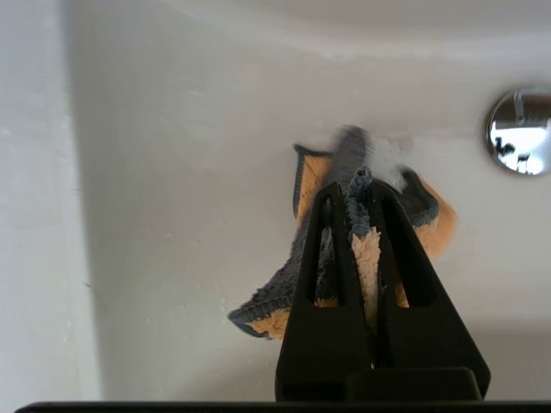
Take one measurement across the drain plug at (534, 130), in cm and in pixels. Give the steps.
Actual size ≈ 6.9 cm
Opposite edges: (532, 86), (537, 175)
Size in pixels = √((537 - 532)² + (175 - 86)²) = 89 px
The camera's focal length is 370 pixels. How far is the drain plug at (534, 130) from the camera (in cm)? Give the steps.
Distance from the camera = focal length · actual size / size in pixels = 370 · 6.9 / 89 = 28.7 cm
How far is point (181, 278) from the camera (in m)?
0.306
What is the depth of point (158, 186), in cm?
29.5
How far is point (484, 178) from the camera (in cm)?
29.4
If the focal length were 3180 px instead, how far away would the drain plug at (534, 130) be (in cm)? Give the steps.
Distance from the camera = focal length · actual size / size in pixels = 3180 · 6.9 / 89 = 246.5 cm
